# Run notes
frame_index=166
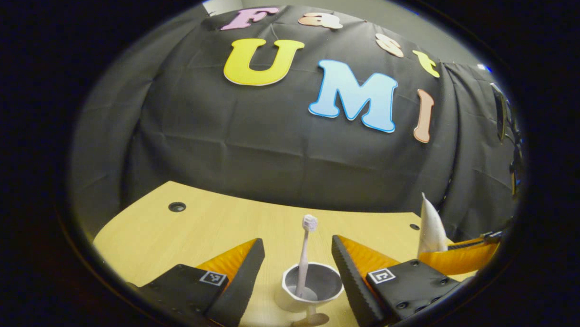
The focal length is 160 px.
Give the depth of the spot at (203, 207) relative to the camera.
Close to 16.6 inches.

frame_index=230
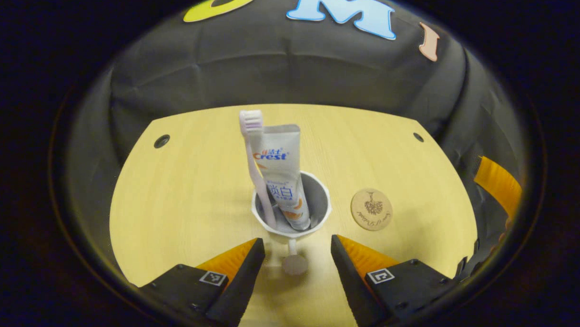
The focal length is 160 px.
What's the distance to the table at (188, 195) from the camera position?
It's roughly 9.9 inches from the lens.

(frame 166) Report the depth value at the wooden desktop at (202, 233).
Roughly 12.1 inches from the viewpoint.

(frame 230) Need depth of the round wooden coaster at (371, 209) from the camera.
Roughly 10.3 inches from the viewpoint.

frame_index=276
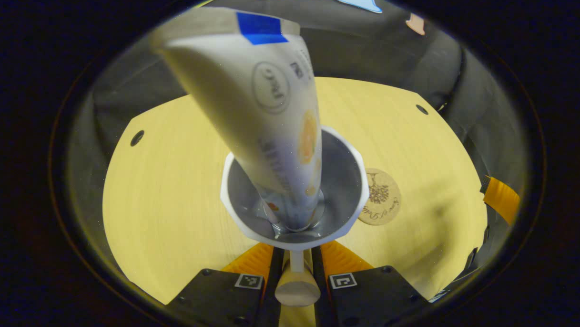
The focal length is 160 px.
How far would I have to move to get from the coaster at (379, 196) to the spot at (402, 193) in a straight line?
My estimate is 2.0 inches.

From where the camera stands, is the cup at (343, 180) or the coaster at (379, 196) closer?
The cup.

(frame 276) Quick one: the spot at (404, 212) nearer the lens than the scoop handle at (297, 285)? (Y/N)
N

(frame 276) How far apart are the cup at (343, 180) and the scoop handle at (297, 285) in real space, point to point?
I get 3.2 inches.

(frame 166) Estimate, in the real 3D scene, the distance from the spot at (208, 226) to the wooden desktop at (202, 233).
~1.4 inches

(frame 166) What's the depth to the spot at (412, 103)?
It's roughly 20.0 inches from the lens.

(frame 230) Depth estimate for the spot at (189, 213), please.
Estimated at 8.9 inches.

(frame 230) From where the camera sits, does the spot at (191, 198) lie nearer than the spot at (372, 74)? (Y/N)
Y

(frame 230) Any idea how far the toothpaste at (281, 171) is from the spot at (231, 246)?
I get 7.3 inches.

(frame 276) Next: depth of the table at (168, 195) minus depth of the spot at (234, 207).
by 4.3 inches

